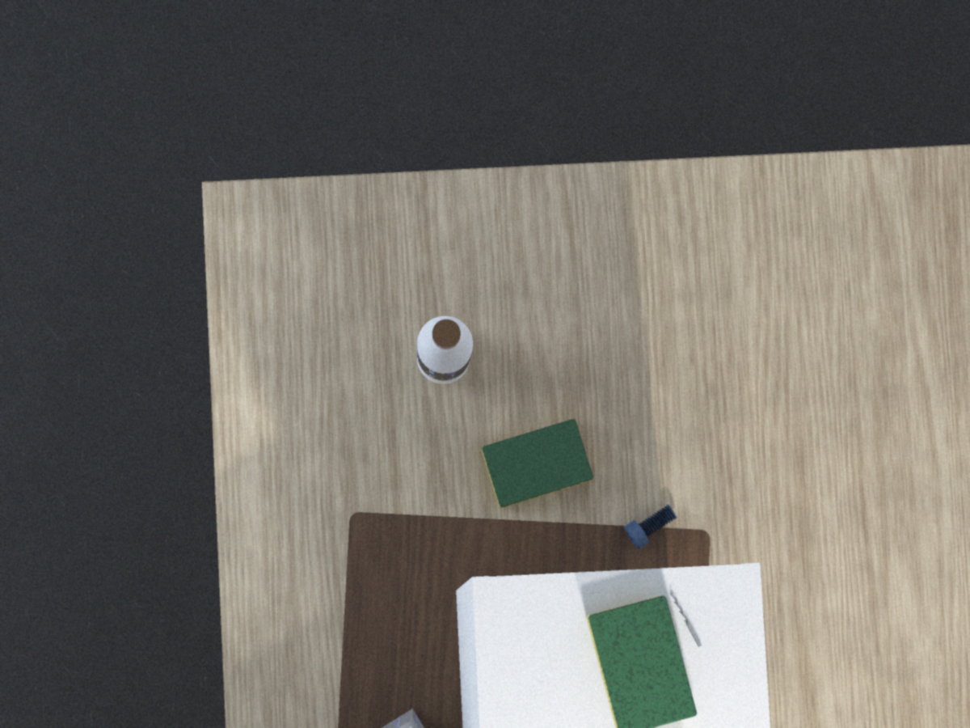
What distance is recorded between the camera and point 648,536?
9.004 ft

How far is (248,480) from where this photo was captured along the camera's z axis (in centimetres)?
275.4

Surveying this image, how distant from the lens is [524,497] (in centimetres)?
273.4

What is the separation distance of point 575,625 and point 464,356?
0.64 meters

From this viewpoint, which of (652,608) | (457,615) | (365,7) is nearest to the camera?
(652,608)

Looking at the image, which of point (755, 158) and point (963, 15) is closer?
point (755, 158)

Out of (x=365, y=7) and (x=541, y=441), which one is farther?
(x=365, y=7)

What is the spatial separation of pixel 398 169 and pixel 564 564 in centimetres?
114.6

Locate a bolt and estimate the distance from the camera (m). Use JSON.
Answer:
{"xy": [648, 526], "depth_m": 2.737}

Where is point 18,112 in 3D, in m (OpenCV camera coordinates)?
(-0.712, -0.384, 3.741)

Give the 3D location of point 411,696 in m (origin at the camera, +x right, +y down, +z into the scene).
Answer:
(-0.083, 0.371, 2.733)

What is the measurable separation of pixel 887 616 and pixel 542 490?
1.362ft

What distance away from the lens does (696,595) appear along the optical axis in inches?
80.47

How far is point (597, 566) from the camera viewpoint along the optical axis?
2.75 metres

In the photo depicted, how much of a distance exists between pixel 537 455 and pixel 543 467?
0.01m

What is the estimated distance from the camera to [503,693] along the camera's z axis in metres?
2.03

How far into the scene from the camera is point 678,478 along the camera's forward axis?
2.77 meters

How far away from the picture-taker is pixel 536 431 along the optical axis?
2.74 meters
